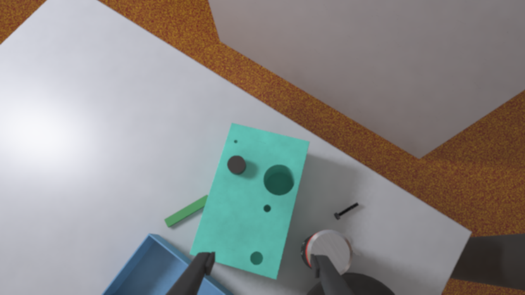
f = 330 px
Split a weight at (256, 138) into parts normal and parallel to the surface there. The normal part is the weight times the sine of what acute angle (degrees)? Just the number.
90
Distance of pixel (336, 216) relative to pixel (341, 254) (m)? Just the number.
0.136
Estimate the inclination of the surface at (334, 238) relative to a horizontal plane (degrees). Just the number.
0
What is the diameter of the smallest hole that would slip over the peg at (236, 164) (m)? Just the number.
0.027
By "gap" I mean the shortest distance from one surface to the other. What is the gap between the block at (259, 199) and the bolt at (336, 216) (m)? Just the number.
0.064
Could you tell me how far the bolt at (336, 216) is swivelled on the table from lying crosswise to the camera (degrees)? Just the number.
29
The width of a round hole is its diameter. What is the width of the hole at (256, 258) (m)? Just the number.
0.018
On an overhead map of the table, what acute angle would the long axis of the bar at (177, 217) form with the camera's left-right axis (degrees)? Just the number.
30
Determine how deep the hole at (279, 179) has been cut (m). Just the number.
0.056
